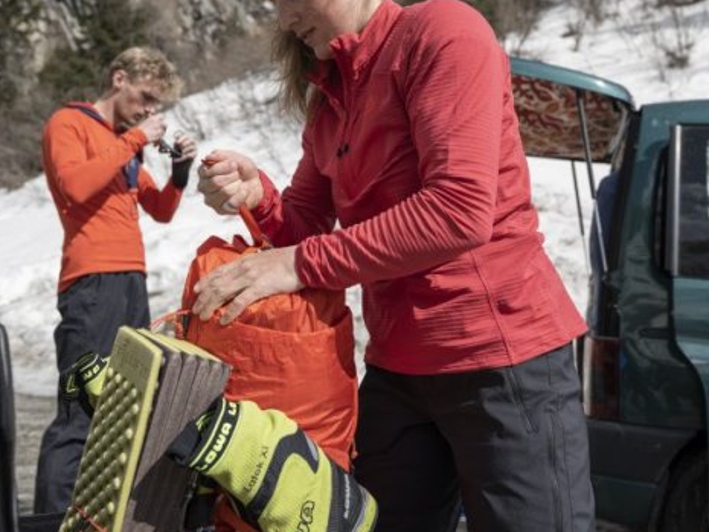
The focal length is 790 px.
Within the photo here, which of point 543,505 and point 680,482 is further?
point 680,482

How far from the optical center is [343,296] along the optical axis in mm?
1611

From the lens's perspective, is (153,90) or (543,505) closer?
(543,505)

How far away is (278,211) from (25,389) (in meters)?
5.08

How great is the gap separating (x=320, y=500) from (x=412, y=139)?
0.69 meters

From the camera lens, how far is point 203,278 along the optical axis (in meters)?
1.51

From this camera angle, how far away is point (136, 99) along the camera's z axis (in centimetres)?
354

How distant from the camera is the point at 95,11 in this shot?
24.9m

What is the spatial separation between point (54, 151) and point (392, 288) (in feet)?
7.29

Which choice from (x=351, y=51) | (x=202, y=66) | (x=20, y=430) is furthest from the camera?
(x=202, y=66)

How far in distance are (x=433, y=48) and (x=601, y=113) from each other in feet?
7.43

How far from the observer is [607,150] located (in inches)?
162

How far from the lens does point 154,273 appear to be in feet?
29.3

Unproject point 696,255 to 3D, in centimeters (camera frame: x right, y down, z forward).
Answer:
(122, -4, 283)

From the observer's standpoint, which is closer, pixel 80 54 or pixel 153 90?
pixel 153 90

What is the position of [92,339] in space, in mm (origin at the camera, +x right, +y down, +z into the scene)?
(-1055, 291, 3228)

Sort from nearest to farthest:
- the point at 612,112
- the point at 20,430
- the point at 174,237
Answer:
the point at 612,112 → the point at 20,430 → the point at 174,237

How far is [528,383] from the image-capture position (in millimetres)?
1571

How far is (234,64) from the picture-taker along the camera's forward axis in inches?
761

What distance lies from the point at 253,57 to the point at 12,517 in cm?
1866

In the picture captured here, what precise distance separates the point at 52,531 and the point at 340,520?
589mm

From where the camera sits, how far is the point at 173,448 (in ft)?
4.03

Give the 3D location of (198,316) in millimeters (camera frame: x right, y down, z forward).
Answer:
(-291, 93, 1498)
